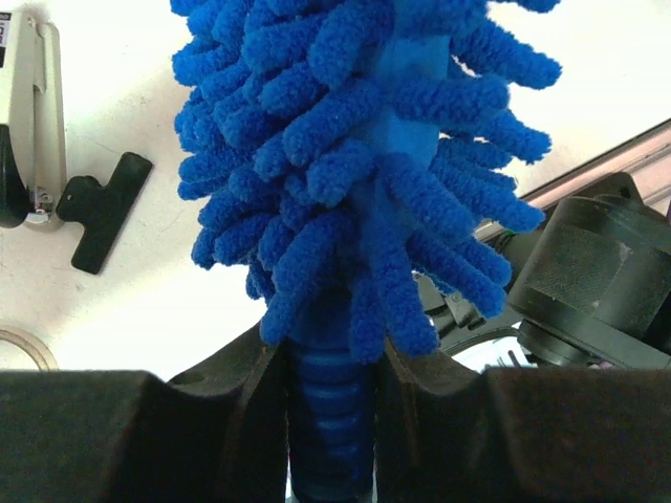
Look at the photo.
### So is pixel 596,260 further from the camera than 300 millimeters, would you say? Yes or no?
No.

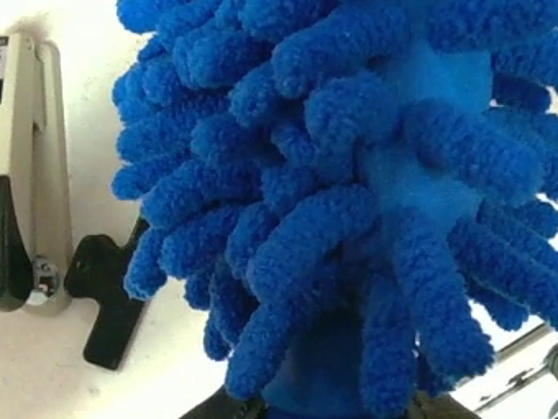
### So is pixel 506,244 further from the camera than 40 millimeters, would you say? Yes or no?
Yes.

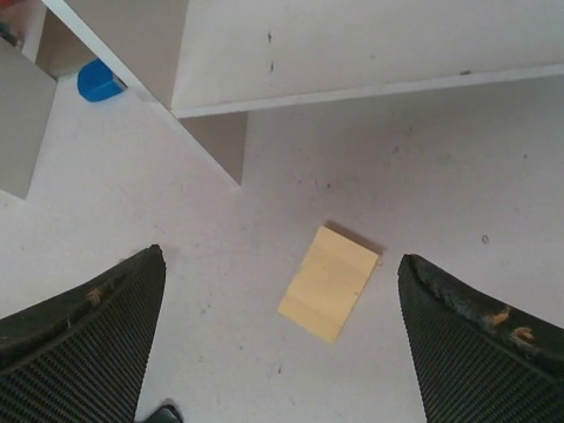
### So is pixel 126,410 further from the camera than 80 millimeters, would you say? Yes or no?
Yes.

